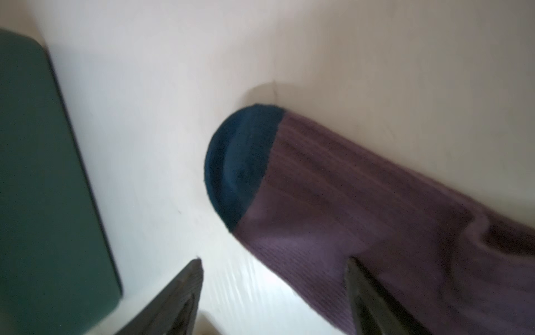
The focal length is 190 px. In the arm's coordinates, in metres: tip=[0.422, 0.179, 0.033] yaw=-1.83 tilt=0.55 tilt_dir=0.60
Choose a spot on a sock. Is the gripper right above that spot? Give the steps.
Sock: pixel (315, 203)
Going straight down, the gripper lands at: (280, 258)
Gap right in the picture ≈ 0.018 m
Gap up in the picture ≈ 0.033 m
Picture right, in the arm's axes = (cos(yaw), sin(yaw)) = (cos(-1.83), sin(-1.83)) = (-0.256, -0.967)
Picture up, in the arm's axes = (-sin(yaw), cos(yaw)) = (0.967, -0.256)
Move = gap right * picture right + gap up * picture up = 0.018 * (-0.256, -0.967) + 0.033 * (0.967, -0.256) = (0.027, -0.026) m
Target = tip + move = (0.422, 0.179) + (0.027, -0.026) = (0.449, 0.153) m
Distance to move = sqrt(0.027^2 + (-0.026)^2) = 0.037 m
Lined up (within 0.02 m)? 0.037 >= 0.02, so no
